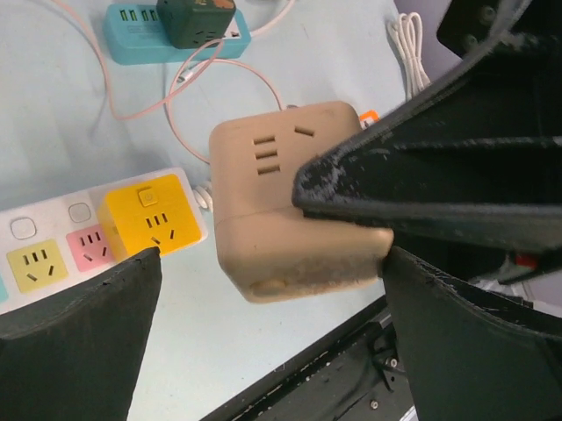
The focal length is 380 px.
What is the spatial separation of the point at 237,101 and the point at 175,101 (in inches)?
3.11

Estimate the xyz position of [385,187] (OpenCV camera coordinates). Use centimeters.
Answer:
(3.0, -0.7, 11.0)

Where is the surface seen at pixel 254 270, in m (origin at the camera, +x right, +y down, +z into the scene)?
(-0.008, 0.019, 0.118)

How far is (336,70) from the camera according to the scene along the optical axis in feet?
1.859

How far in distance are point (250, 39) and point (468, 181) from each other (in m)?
0.408

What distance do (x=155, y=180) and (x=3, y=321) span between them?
225 mm

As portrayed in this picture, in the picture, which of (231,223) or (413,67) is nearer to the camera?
(231,223)

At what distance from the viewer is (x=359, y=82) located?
588 mm

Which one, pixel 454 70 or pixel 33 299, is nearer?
pixel 454 70

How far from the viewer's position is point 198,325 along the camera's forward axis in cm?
37.6

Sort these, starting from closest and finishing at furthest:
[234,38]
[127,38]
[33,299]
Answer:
[33,299] → [127,38] → [234,38]

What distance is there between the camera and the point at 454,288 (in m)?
0.099

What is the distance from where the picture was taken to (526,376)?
0.065 meters

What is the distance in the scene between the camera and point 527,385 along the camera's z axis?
65 mm

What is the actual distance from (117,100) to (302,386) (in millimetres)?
367

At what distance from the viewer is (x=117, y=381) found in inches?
4.21

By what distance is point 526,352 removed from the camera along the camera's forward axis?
65 millimetres
